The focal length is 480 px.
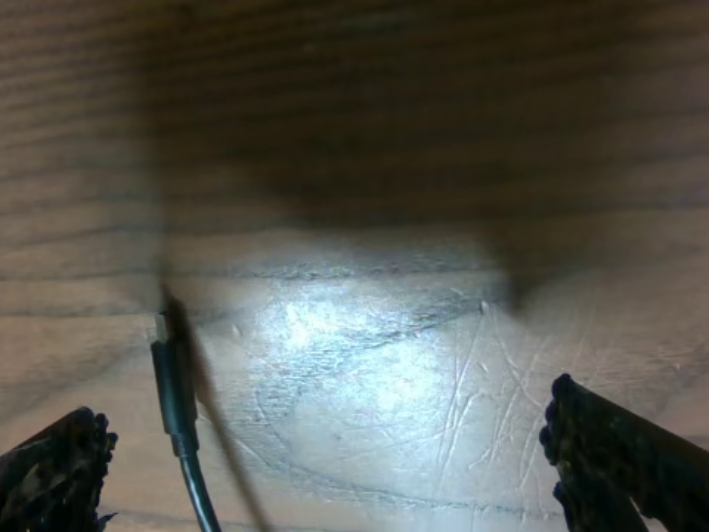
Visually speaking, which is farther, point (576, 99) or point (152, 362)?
point (152, 362)

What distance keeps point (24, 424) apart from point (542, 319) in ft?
0.48

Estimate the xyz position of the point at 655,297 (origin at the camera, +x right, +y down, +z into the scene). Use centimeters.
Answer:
(6.8, 0.7, 11.5)

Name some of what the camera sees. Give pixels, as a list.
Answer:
- long thin black charger cable (179, 407)

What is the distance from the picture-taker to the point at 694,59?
9.7 centimetres

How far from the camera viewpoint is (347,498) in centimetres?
13.9

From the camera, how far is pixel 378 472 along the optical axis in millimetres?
135

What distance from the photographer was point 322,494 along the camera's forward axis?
13.8 cm

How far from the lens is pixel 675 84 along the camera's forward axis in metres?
0.10

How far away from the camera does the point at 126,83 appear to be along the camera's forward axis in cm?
9.9

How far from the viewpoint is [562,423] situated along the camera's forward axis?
0.09 metres

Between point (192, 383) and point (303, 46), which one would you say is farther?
point (192, 383)

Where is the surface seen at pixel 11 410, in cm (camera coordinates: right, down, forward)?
(-10.1, 4.2, 13.1)

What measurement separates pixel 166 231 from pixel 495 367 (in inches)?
3.43

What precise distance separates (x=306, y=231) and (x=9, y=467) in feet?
0.23

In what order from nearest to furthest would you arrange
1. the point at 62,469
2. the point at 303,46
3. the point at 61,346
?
the point at 62,469 < the point at 303,46 < the point at 61,346

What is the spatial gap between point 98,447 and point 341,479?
72mm

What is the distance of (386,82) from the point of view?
99mm
